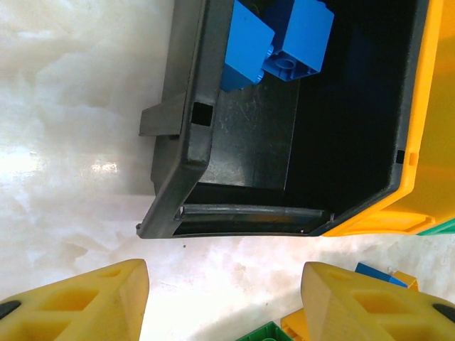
What is the two-direction offset between the gripper axis and the black bin located at (186, 142)? -> The move is 12mm to the left and 42mm up.
Going 30mm along the direction the fingers point: short of the black bin located at (186, 142) still? -> No.
